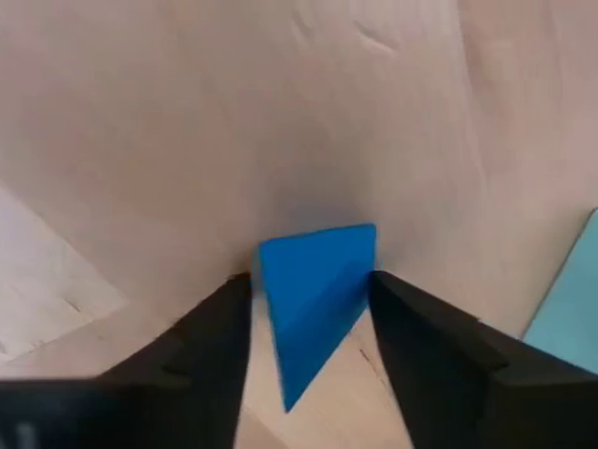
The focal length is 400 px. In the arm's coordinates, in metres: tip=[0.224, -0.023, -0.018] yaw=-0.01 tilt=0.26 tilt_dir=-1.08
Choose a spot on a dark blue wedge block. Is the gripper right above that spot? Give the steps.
Dark blue wedge block: at (314, 293)
Spot straight below the gripper: (314, 289)
Gap right in the image: about -0.003 m
Gap up in the image: about 0.011 m
Image right, in the arm's axes = (cos(yaw), sin(yaw)) = (cos(-0.01), sin(-0.01)) = (1.000, -0.010)
Image up, in the arm's axes = (-sin(yaw), cos(yaw)) = (0.010, 1.000)
Move = gap right * image right + gap up * image up = -0.003 * (1.000, -0.010) + 0.011 * (0.010, 1.000) = (-0.003, 0.011) m
Goal = tip + move = (0.224, -0.023) + (-0.003, 0.011) = (0.221, -0.012) m
Length of the move = sqrt((-0.003)^2 + 0.011^2) = 0.011 m
Lined up (within 0.02 m)? 0.011 < 0.02, so yes
